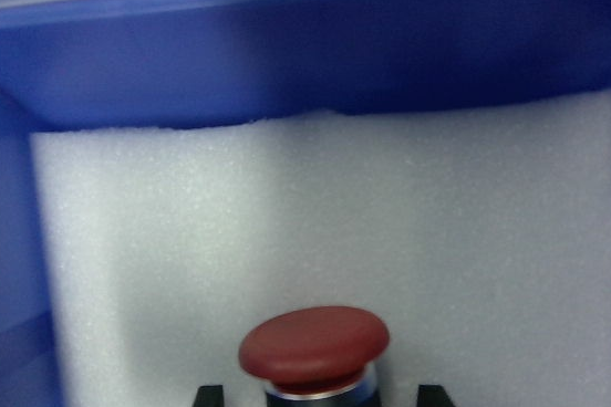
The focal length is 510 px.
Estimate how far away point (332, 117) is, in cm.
14.6
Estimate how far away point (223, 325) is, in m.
0.152
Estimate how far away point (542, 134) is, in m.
0.144
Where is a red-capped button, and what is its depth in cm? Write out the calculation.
Position in the image: (314, 348)
Edge pixels: (239, 358), (389, 341)
Span in the image = √((389 - 239)² + (358 - 341)²) = 151 px
Actual span ≈ 3.6 cm
Depth = focal length · actual span / span in the image = 510 · 3.6 / 151 = 12.2 cm
